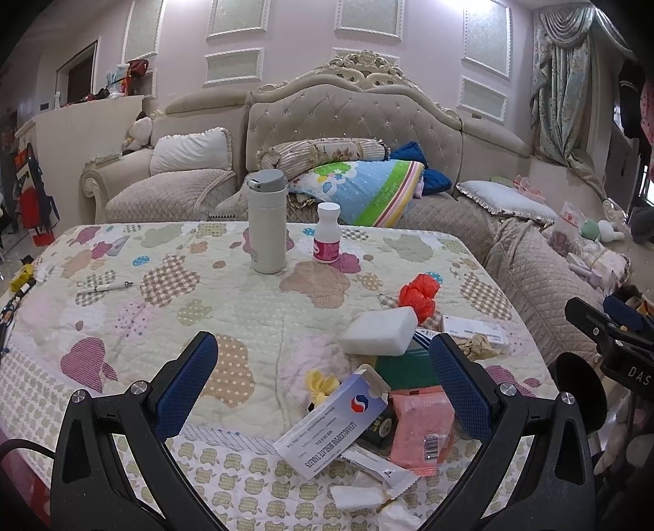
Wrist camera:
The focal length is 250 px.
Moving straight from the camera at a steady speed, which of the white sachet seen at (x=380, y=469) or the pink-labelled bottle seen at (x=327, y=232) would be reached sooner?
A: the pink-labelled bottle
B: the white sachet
B
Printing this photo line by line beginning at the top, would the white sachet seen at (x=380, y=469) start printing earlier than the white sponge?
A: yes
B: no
B
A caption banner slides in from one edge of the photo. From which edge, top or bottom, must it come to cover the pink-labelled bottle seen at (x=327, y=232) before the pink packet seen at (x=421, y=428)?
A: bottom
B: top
B
